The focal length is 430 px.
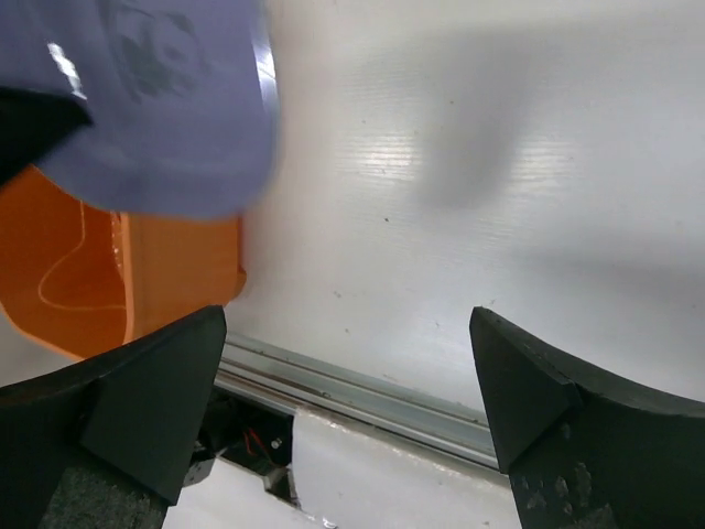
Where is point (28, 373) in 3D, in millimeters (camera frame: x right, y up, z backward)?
(-486, -162, -622)

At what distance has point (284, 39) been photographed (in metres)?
0.45

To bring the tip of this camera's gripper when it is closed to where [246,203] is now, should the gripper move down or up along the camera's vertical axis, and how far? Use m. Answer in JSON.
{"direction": "up", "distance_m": 0.044}

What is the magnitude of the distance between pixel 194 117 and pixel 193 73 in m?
0.02

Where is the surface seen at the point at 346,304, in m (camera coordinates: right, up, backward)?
(-0.017, -0.046, -0.465)

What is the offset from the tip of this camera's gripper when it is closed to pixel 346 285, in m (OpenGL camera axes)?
(-0.011, -0.007, -0.311)

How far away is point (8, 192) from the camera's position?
19.80 inches

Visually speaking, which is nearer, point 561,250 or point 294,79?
point 561,250

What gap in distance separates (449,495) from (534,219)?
0.940ft

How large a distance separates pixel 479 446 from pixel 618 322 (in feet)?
0.59

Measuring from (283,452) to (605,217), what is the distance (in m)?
0.44

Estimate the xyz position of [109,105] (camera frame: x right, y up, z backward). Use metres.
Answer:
(-0.127, 0.078, -0.214)

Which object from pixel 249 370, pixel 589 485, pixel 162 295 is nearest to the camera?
pixel 589 485

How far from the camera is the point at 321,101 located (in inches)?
17.22

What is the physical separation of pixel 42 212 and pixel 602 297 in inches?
24.76

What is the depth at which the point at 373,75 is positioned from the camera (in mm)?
405

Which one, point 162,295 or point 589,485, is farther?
point 162,295

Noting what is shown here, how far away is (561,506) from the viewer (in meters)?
0.08

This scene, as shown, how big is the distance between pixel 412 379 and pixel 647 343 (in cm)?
21.0

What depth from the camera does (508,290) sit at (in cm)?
37.9

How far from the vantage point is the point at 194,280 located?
444mm

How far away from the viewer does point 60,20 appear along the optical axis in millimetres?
197

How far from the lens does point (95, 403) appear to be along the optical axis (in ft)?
0.26

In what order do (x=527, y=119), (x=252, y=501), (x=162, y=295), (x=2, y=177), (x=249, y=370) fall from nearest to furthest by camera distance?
(x=2, y=177) < (x=527, y=119) < (x=162, y=295) < (x=249, y=370) < (x=252, y=501)

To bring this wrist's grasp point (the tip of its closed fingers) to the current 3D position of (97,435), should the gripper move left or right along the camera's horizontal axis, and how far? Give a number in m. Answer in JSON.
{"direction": "left", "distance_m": 0.043}

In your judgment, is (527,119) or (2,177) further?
(527,119)

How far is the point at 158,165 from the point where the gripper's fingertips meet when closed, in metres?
0.13
